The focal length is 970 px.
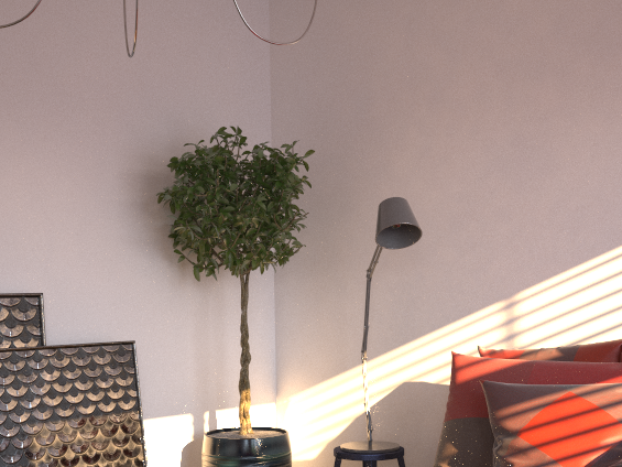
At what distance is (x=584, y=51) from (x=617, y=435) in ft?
5.60

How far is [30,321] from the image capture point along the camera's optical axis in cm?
419

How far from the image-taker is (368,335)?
16.1ft

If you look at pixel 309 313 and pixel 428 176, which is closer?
pixel 428 176

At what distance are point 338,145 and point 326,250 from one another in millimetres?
540

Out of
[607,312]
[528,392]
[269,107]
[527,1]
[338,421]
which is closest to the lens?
[528,392]

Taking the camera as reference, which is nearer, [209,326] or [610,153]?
[610,153]

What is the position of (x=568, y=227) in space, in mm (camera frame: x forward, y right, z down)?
(4160, 1091, -23)

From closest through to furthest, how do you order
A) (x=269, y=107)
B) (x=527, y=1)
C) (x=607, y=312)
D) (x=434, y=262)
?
(x=607, y=312) < (x=527, y=1) < (x=434, y=262) < (x=269, y=107)

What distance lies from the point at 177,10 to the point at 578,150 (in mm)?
2122

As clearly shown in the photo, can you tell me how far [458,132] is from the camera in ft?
15.0

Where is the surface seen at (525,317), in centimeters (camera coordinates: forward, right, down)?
(428, 95, 37)

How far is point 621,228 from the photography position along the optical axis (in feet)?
13.1

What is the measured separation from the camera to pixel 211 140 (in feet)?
15.5

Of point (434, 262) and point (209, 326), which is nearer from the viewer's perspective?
point (434, 262)

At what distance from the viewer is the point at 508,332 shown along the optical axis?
434cm

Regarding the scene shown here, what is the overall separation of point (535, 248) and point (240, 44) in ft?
6.58

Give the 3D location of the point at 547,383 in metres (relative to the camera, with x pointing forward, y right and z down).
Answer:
(3.60, 0.88, 0.56)

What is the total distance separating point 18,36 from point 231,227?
128 centimetres

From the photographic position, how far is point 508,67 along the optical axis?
4.40 m

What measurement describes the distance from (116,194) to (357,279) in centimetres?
127

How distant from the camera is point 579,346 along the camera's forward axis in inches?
152

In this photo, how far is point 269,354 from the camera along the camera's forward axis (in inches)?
210
